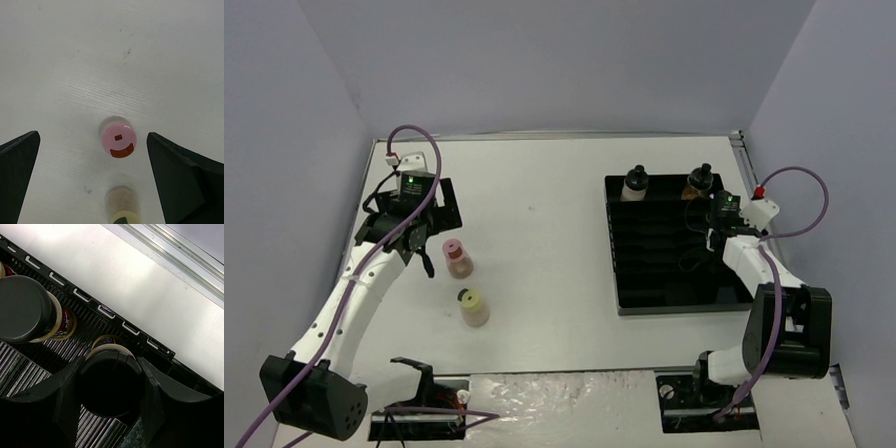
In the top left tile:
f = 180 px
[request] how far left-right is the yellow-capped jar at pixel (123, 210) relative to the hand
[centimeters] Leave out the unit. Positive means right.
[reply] 4.0
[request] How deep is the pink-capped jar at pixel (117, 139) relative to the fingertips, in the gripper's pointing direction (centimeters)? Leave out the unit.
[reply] 4.5
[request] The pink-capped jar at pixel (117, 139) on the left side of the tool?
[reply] nope
